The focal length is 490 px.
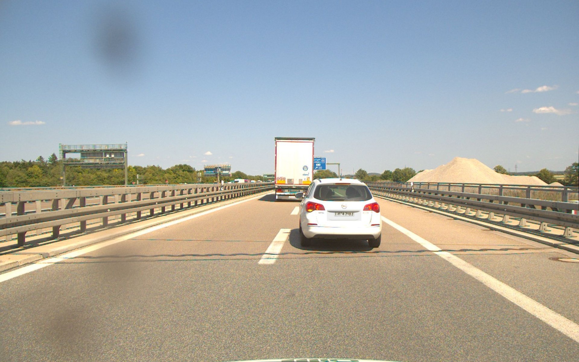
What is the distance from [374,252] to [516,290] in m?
3.52

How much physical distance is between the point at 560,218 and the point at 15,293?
1178 cm

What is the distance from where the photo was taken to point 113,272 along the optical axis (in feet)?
25.0

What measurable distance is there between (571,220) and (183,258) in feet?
29.6

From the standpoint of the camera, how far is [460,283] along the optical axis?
23.4ft

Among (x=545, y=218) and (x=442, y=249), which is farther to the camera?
(x=545, y=218)

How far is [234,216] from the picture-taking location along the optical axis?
1938 centimetres

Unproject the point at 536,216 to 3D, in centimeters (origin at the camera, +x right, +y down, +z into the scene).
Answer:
(662, 100, 1334)

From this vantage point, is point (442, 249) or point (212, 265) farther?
point (442, 249)

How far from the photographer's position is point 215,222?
646 inches

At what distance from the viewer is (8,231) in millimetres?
8636

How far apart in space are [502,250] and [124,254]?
7876 millimetres

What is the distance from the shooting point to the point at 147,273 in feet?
25.3

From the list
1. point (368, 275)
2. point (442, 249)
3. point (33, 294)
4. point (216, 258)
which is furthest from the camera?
point (442, 249)

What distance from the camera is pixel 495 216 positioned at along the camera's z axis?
57.3 feet

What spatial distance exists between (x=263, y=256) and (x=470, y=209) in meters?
14.7

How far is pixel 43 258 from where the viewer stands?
8893 mm

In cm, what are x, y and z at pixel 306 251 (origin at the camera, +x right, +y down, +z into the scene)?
(26, 145, 1004)

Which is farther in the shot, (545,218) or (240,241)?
(545,218)

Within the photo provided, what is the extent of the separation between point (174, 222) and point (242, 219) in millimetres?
2634

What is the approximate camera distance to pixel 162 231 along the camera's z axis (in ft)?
44.8

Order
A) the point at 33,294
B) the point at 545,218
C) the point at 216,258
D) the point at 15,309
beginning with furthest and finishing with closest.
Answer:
the point at 545,218
the point at 216,258
the point at 33,294
the point at 15,309

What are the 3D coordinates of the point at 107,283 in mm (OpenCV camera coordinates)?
(-2701, 1458, 7052)
